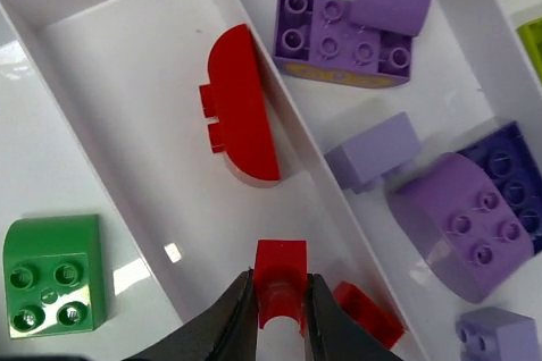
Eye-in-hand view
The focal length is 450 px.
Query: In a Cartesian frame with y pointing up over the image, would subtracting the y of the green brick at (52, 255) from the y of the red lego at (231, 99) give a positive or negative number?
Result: positive
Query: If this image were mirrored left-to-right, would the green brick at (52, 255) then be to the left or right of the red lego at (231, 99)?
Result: right
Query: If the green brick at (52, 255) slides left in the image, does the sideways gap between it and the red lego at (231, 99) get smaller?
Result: no
